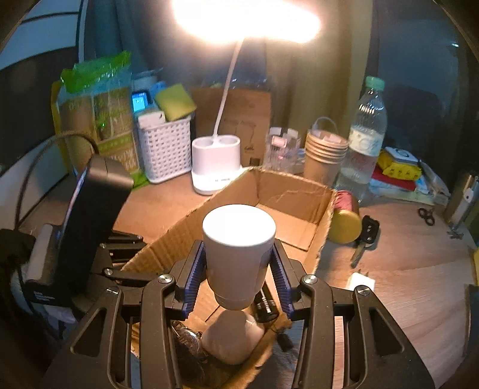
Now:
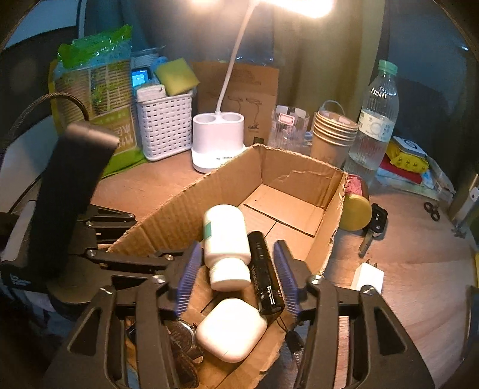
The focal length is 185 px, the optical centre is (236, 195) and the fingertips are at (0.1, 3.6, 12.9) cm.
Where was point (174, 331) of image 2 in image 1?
[181, 338]
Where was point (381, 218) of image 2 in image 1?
[373, 229]
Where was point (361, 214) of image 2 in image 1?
[351, 228]
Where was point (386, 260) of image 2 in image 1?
[378, 269]
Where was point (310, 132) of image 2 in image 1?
[304, 150]
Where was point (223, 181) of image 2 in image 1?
[222, 203]
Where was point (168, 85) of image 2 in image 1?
[168, 111]
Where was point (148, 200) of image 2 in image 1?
[153, 221]
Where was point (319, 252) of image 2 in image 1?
[310, 265]
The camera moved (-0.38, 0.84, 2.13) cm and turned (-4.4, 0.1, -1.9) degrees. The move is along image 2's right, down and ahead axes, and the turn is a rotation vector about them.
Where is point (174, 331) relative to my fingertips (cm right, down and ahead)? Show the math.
In image 1: (181, 338)
Lens distortion: too large to triangulate
Depth ≈ 11.4 cm
Right of the camera ≈ -5.1 cm
Down from the camera ≈ 11.1 cm
Offset = (right, down, depth) − fingertips = (-5.1, 11.1, 11.4) − (0.1, 3.6, 12.9) = (-5.2, 7.5, -1.5) cm
Is that point where the fingertips would close? no
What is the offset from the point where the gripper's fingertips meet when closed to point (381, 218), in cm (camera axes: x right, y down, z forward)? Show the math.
In image 1: (373, 229)
Lens distortion: too large to triangulate
Depth ≈ 21.4 cm
Right of the camera ≈ 21.9 cm
Down from the camera ≈ 3.5 cm
Offset = (right, down, depth) − fingertips = (21.9, 3.5, 21.4) − (0.1, 3.6, 12.9) = (21.8, -0.1, 8.5) cm
Is that point where the fingertips would close? no
